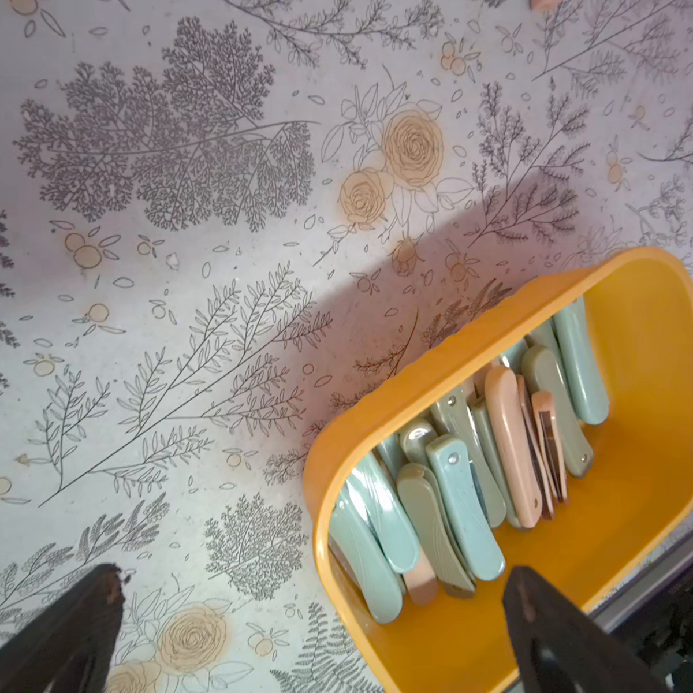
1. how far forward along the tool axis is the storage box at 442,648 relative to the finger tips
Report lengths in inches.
2.8in
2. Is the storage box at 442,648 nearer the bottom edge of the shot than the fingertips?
yes
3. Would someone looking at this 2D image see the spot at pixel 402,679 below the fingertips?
yes
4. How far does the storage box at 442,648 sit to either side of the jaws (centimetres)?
7.2cm right
